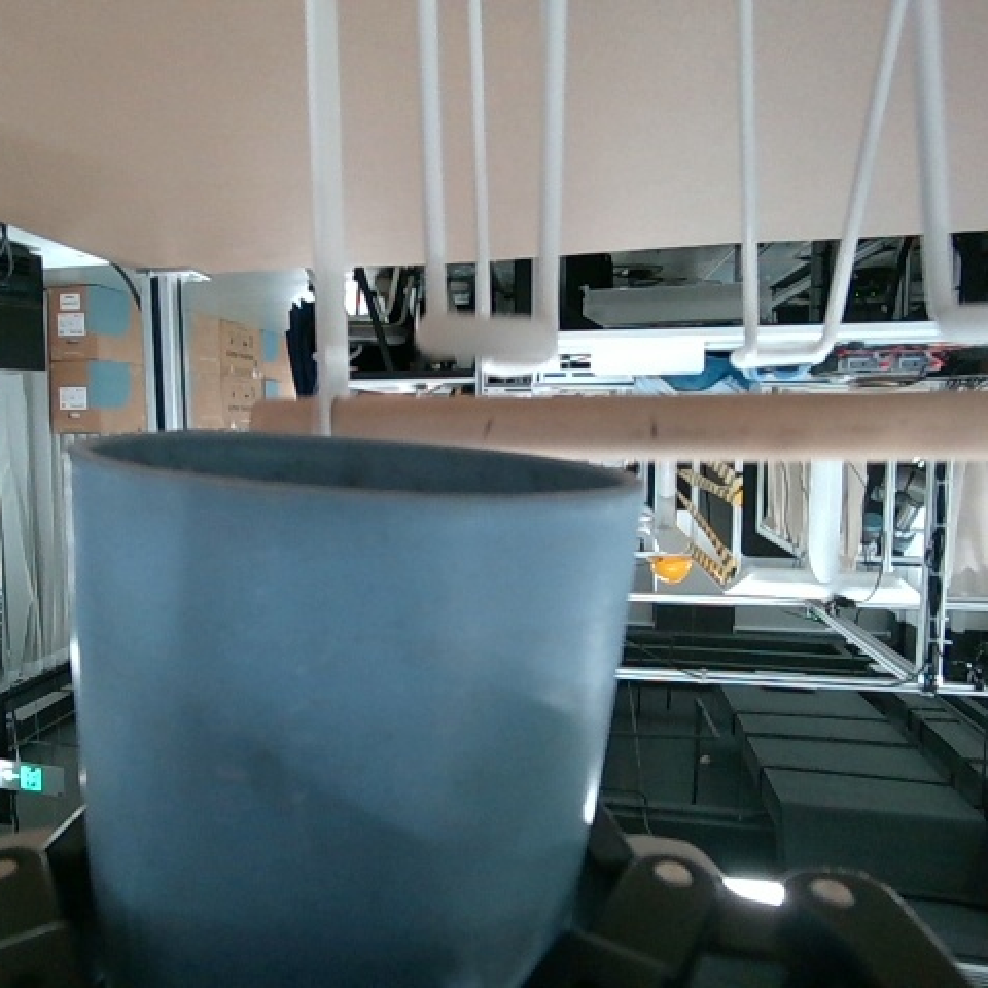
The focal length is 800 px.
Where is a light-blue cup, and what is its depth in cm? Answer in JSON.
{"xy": [338, 723], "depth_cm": 8.1}
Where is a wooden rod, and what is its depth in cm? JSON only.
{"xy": [770, 420], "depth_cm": 15.3}
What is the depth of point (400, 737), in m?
0.08
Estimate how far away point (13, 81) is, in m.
0.40
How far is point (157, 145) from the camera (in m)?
0.49
